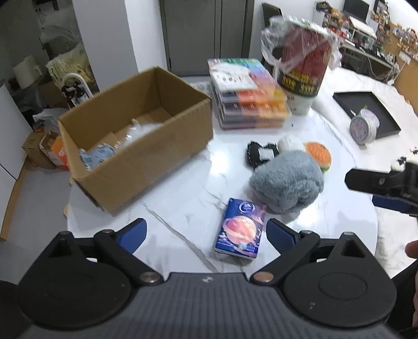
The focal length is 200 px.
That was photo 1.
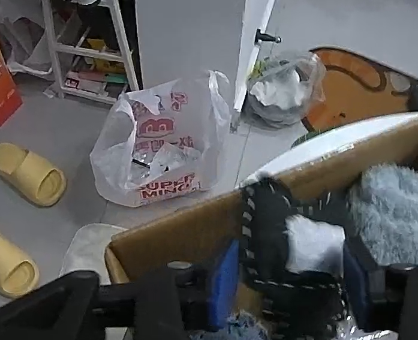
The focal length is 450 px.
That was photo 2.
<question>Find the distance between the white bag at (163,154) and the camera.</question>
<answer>about 935 millimetres</answer>
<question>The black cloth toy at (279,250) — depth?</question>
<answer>about 149 millimetres</answer>
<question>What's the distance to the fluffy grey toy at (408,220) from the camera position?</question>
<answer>about 203 millimetres</answer>
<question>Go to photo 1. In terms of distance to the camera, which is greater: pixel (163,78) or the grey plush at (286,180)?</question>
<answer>pixel (163,78)</answer>
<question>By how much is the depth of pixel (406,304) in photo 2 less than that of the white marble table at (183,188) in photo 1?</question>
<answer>206 millimetres</answer>
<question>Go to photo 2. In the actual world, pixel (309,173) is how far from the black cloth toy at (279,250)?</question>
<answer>about 68 millimetres</answer>
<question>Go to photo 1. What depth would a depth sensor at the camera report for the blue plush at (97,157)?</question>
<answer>about 279 millimetres</answer>
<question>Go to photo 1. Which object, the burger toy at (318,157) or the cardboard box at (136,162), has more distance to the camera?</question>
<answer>the burger toy</answer>
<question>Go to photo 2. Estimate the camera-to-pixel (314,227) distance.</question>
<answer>about 153 millimetres</answer>
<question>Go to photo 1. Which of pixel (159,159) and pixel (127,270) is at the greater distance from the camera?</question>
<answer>pixel (159,159)</answer>
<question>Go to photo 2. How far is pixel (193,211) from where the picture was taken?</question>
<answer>about 194 millimetres</answer>
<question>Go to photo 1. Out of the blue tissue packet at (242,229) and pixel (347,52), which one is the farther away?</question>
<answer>pixel (347,52)</answer>
